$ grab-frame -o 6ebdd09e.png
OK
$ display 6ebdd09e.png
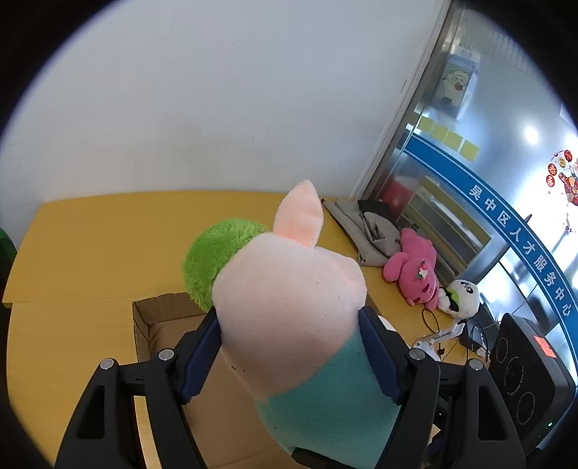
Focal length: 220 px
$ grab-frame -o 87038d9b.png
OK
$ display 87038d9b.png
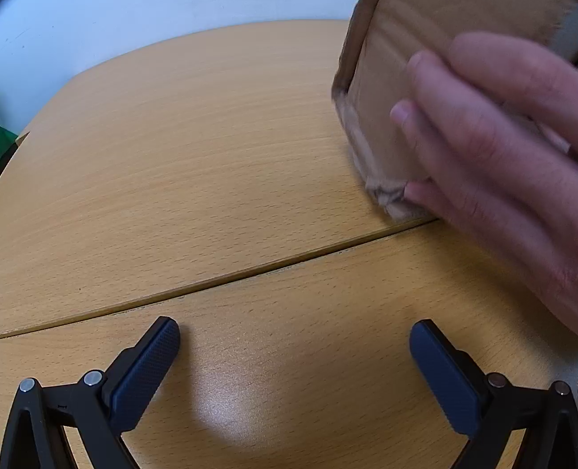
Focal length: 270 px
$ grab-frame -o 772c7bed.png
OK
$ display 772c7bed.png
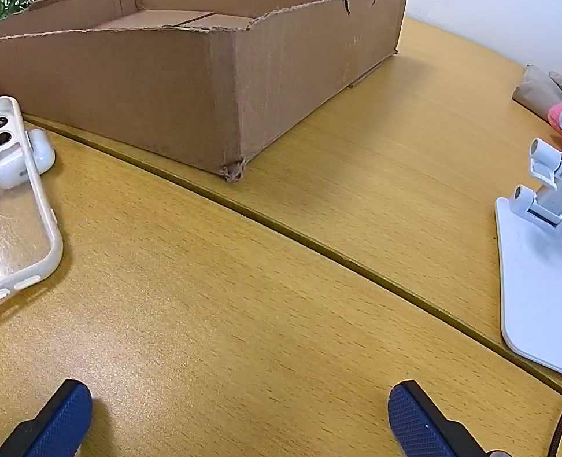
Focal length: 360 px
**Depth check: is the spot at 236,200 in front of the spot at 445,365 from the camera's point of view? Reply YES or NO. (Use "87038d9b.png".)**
NO

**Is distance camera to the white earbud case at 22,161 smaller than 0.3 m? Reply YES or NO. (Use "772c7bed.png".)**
YES

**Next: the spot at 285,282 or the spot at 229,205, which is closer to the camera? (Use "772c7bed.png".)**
The spot at 285,282

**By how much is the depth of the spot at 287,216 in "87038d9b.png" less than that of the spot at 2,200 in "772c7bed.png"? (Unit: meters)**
0.034 m

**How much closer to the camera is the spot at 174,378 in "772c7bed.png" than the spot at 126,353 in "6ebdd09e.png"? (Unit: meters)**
0.130 m

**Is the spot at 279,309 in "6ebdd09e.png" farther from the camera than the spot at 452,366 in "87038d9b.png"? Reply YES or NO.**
YES

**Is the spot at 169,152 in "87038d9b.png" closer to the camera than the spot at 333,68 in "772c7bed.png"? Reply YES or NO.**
YES

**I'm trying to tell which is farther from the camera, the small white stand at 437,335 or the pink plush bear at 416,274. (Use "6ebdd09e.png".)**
The pink plush bear

